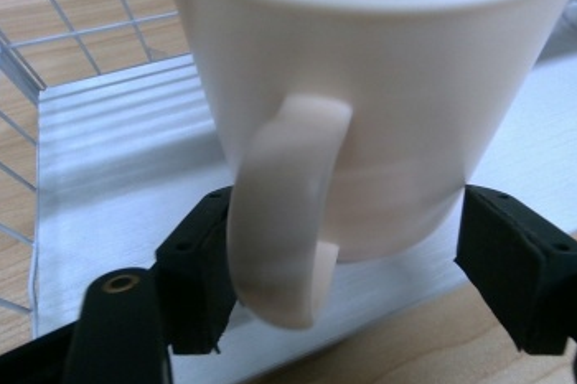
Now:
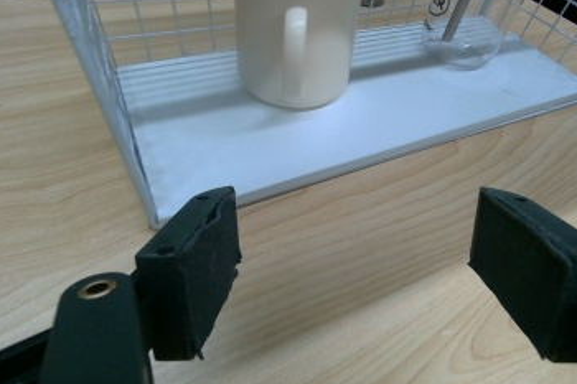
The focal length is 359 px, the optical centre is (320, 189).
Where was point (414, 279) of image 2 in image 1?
out of view
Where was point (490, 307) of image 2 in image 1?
out of view
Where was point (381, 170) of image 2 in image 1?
hidden
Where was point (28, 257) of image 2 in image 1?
out of view
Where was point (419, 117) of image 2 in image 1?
[564, 172]
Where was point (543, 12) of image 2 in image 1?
out of view
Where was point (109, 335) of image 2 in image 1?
on the gripper
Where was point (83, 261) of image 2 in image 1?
out of view
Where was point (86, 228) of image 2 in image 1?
out of view
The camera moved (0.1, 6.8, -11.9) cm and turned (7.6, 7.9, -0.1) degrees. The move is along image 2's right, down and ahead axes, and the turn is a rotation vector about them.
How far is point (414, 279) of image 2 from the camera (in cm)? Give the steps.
Same point in image 1: out of view, so can't triangulate
Estimated depth ≈ 20.3 cm
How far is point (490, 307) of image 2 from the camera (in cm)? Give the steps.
Same point in image 1: out of view, so can't triangulate
Estimated depth ≈ 19.7 cm
